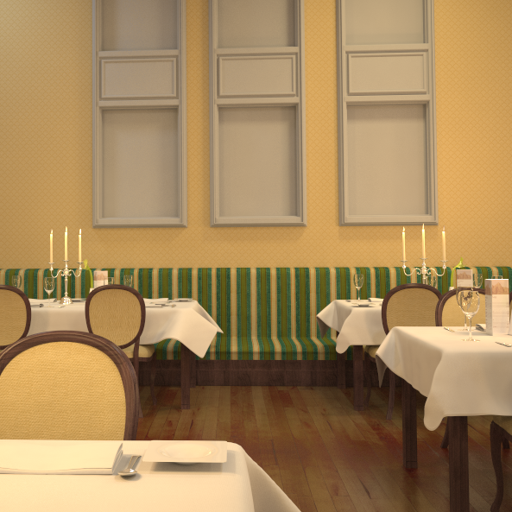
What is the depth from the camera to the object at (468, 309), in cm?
404.2
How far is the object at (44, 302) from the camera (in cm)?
660.5
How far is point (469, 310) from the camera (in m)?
3.530
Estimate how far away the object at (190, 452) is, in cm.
152.0
